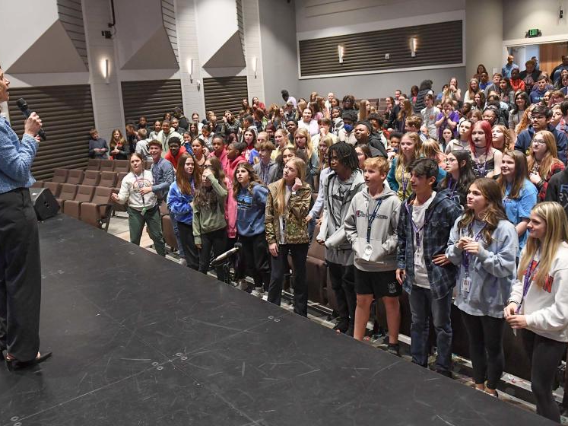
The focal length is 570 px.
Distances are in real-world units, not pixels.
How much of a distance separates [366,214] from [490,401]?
1.69 meters

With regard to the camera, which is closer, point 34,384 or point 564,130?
point 34,384

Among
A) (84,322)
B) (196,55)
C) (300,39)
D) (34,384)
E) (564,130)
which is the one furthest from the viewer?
(300,39)

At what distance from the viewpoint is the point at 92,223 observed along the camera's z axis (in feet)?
25.8

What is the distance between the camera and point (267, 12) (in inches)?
670

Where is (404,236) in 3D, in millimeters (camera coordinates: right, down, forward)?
(779, 150, 3702)

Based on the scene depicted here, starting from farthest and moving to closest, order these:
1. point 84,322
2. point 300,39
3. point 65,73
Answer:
1. point 300,39
2. point 65,73
3. point 84,322

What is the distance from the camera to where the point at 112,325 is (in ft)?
10.6

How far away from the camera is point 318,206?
4524 mm

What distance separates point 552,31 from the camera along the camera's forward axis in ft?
45.9

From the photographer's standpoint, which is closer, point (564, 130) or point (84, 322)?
point (84, 322)

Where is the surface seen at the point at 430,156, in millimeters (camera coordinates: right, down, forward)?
(1263, -488, 4951)

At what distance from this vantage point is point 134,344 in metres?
2.97

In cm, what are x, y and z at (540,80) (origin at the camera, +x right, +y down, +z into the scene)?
(454, -235, 1028)

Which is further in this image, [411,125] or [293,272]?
[411,125]

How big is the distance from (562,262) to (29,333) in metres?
2.58

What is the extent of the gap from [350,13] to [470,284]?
1493 cm

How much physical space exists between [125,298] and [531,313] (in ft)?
7.85

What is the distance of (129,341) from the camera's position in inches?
119

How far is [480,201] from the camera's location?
320 cm

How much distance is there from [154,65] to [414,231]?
11.4m

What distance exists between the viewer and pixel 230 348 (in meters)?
2.90

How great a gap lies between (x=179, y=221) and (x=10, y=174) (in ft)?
10.4
